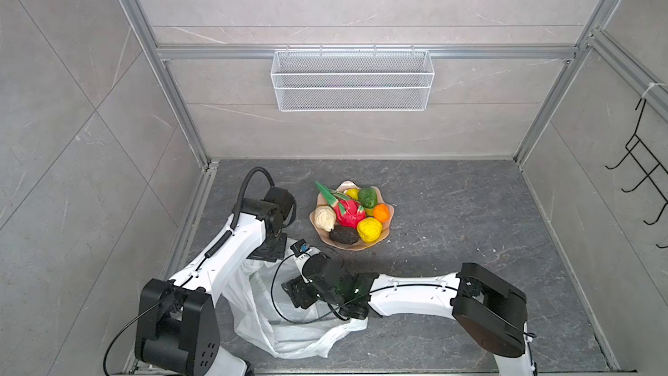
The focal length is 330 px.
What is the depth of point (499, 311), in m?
0.50
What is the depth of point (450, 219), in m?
1.07
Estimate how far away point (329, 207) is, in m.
0.98
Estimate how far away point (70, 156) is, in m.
0.67
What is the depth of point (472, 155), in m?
1.26
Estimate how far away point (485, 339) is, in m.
0.50
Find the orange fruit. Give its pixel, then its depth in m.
(381, 211), 0.971 m
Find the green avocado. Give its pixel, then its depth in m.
(368, 194), 0.988 m
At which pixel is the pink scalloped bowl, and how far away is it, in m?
(349, 184), 1.067 m
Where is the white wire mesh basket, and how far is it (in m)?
(300, 86), 0.952 m
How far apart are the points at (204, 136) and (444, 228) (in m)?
0.89
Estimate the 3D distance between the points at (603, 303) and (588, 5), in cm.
79.3
